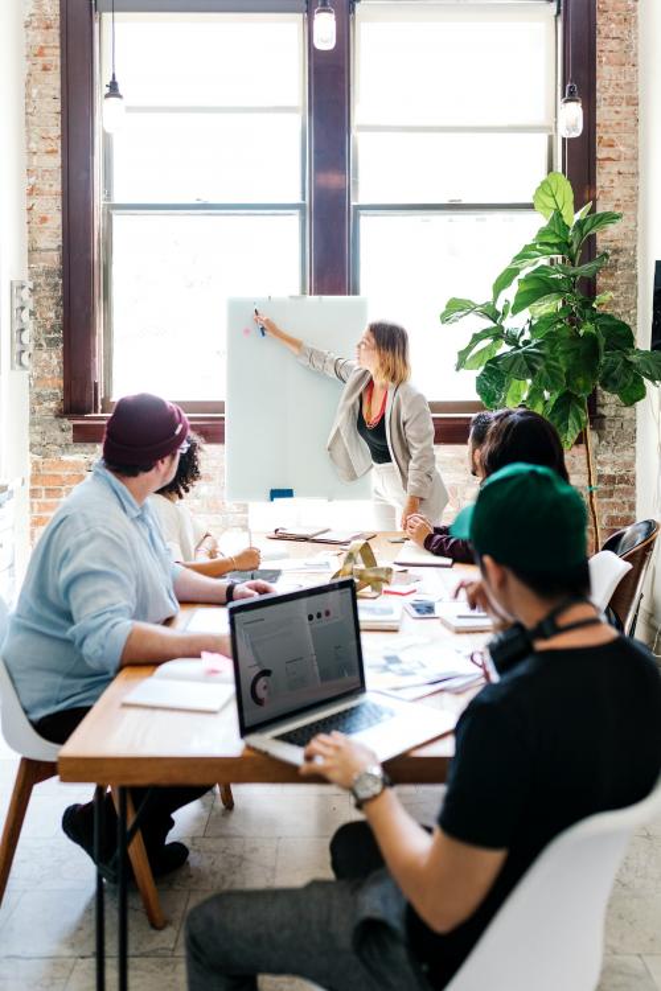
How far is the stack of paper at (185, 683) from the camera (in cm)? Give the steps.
Edges: (123, 698), (232, 698)
Physical size ≈ 21.7 cm
Size in the image = 232 - 123 = 109 px
Focal length ≈ 940 px
Distance from the camera = focal length × physical size / size in the image = 940 × 21.7 / 109 = 187.1 cm
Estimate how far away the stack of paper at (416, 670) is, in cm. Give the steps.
Edges: (365, 669), (481, 669)
Physical size ≈ 25.1 cm
Size in the image = 481 - 365 = 116 px
Distance from the camera = focal length × physical size / size in the image = 940 × 25.1 / 116 = 203.4 cm
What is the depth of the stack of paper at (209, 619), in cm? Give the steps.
Edges: (186, 622), (228, 622)
Physical size ≈ 10.9 cm
Size in the image = 228 - 186 = 42 px
Distance from the camera = focal length × physical size / size in the image = 940 × 10.9 / 42 = 244.0 cm
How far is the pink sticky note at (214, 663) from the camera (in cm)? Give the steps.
Edges: (201, 663), (232, 663)
Physical size ≈ 6.5 cm
Size in the image = 232 - 201 = 31 px
Distance from the camera = focal length × physical size / size in the image = 940 × 6.5 / 31 = 197.1 cm
